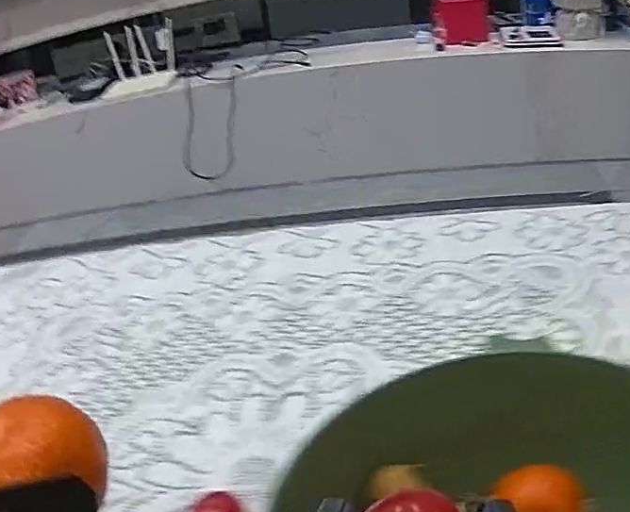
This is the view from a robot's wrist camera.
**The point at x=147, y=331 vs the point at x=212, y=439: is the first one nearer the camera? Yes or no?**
no

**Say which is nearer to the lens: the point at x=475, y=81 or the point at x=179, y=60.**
the point at x=475, y=81

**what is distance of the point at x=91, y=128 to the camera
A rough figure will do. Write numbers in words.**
six feet

